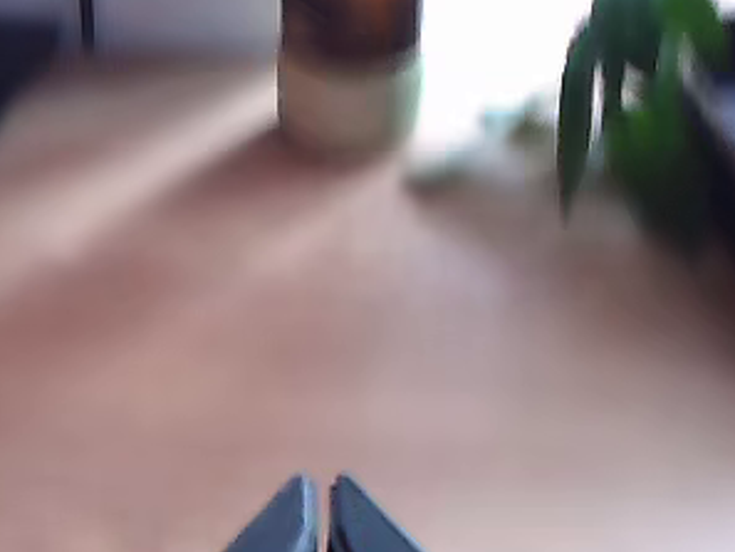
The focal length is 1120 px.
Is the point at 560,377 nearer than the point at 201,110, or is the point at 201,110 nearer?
the point at 560,377

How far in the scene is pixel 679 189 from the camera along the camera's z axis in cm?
43.7

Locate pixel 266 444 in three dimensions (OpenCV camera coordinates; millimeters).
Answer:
(-31, 52, 343)

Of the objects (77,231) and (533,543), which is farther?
(77,231)

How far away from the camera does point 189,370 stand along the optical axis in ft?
1.21

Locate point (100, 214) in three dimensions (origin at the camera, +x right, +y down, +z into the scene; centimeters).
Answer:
(-10.7, -2.5, 44.3)

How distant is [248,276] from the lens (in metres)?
0.41

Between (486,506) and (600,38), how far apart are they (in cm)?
19.8

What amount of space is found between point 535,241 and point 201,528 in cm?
18.9

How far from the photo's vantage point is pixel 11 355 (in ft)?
1.22

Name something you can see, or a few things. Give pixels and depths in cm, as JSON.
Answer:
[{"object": "amber jar", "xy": [350, 50], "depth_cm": 45.1}]

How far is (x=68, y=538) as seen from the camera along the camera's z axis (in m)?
0.31

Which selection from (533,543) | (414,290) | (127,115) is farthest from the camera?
(127,115)

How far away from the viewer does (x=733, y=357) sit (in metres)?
0.39

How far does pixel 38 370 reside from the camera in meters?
0.37

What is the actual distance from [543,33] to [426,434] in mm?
290

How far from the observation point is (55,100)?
1.701 feet

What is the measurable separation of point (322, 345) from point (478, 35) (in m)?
0.25
